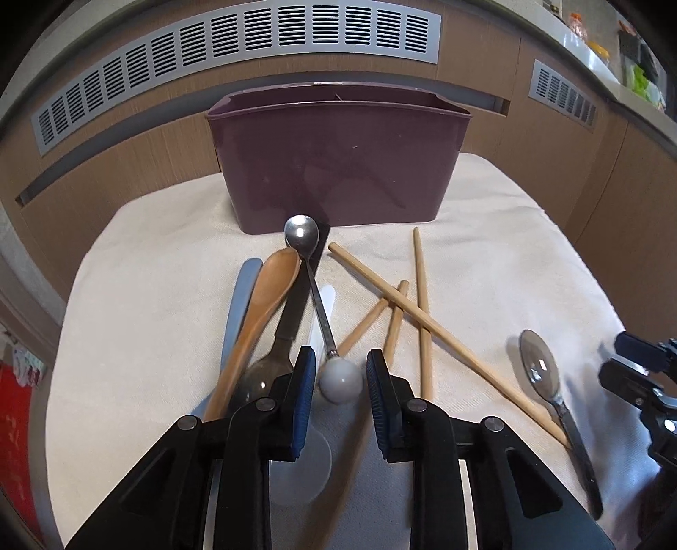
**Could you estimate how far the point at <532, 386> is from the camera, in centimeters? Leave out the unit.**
12.1

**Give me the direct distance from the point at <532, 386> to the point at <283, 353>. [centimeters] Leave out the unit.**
15.3

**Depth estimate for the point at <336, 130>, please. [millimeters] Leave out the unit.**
142

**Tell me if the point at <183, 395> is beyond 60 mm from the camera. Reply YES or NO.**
YES

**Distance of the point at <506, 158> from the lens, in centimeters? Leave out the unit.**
35.8

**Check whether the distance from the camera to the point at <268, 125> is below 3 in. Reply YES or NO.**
NO

